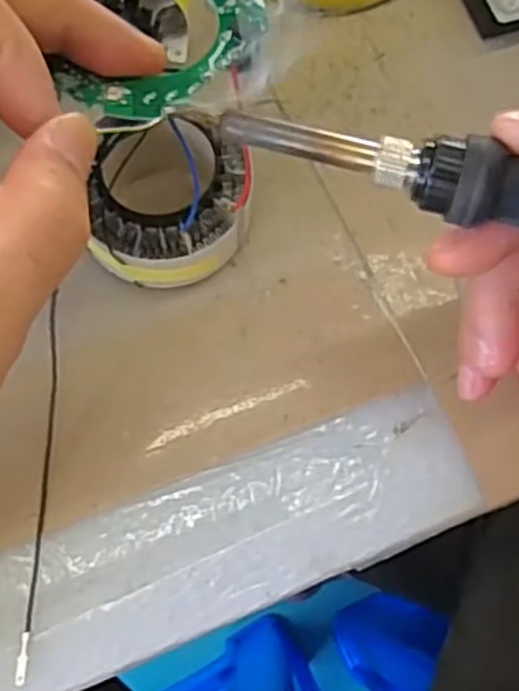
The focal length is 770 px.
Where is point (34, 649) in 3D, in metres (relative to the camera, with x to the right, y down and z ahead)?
(-0.074, 0.099, 0.260)

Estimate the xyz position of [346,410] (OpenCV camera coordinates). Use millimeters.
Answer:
(32, 24, 287)

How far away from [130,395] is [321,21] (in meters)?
0.183

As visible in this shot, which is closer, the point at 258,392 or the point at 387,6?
the point at 258,392

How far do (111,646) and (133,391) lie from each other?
0.085 m

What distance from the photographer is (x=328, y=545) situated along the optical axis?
276mm

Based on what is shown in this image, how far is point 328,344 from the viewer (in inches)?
11.46

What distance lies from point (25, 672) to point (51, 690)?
0.010 metres

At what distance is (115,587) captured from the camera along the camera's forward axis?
0.269m

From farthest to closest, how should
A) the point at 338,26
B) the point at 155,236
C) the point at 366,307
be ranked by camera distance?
the point at 338,26
the point at 366,307
the point at 155,236

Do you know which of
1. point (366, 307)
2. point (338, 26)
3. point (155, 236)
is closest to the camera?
point (155, 236)

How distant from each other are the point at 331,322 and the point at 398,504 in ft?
0.230

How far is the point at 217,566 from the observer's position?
0.888ft

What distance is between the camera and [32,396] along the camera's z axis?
0.897 ft

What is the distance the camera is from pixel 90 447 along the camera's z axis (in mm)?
276

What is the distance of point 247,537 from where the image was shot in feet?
0.899

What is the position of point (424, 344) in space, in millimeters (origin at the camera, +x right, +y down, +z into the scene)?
(62, 0, 292)

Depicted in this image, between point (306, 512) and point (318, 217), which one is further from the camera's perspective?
point (318, 217)

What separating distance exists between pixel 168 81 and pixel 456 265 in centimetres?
9.2

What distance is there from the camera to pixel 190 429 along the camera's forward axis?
0.280 meters

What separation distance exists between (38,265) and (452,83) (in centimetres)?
22.6

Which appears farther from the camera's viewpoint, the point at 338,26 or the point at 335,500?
the point at 338,26

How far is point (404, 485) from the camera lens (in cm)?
28.3
